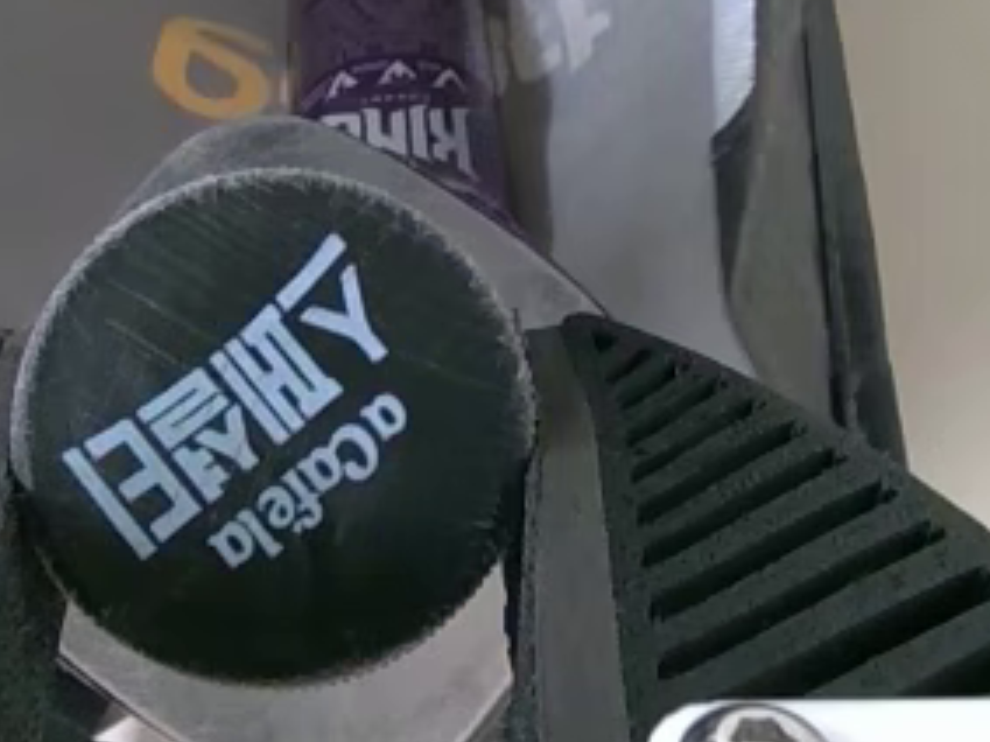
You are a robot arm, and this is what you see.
Q: If an object at the centre and the black cap @ column 271, row 414 were listed from right to left, would the black cap @ column 271, row 414 be listed before or after the centre object?
[1] before
[2] after
A: [2]
Q: Turn the image a quarter turn anticlockwise: which of the dark cylinder @ column 390, row 22 or the black cap @ column 271, row 414 is then nearer the right-hand edge?
[1] the dark cylinder
[2] the black cap
A: [2]
Q: Suppose one were moved onto the camera's line of sight to the other, both keeping their distances. Which of the black cap @ column 271, row 414 or the dark cylinder @ column 390, row 22 would be blocked?
[1] the dark cylinder
[2] the black cap
A: [1]
